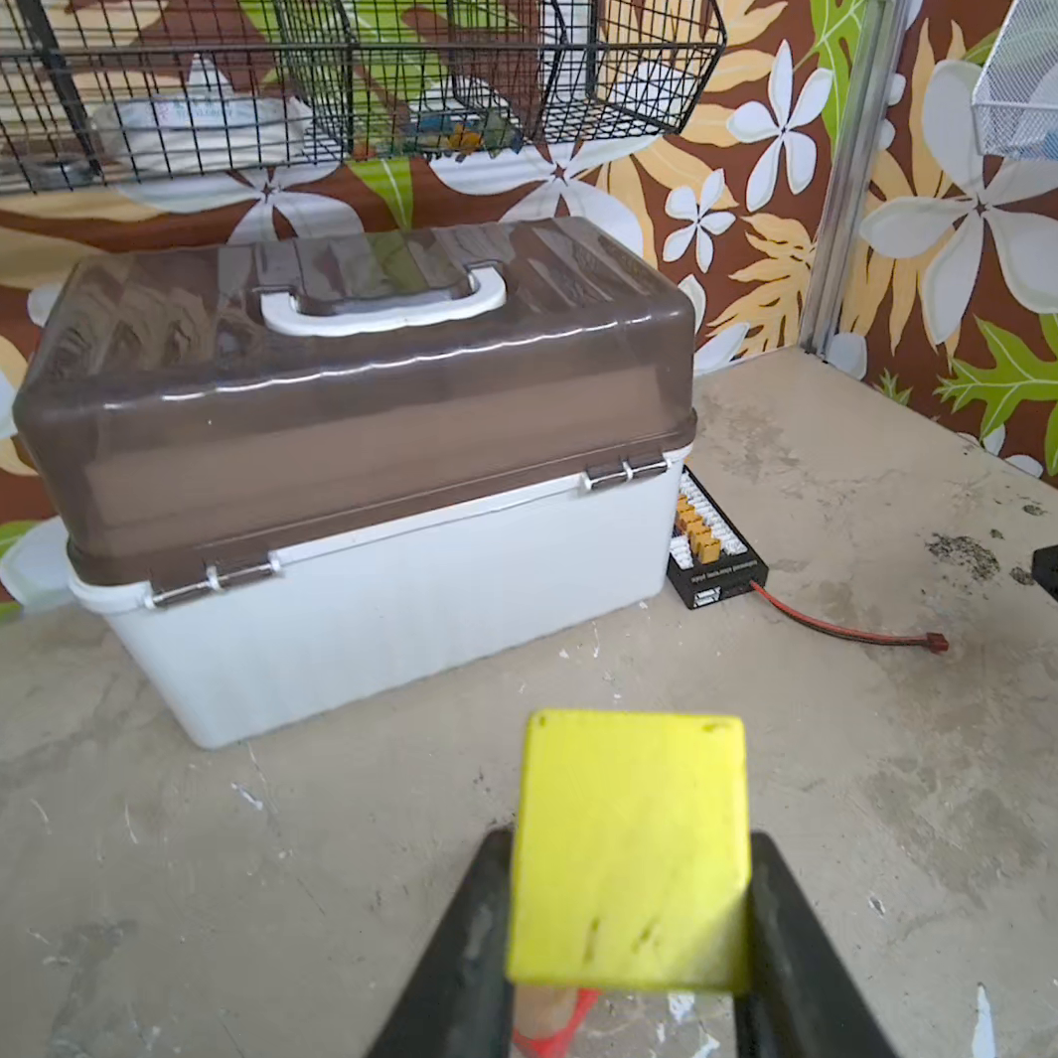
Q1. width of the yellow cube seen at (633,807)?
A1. 1 inch

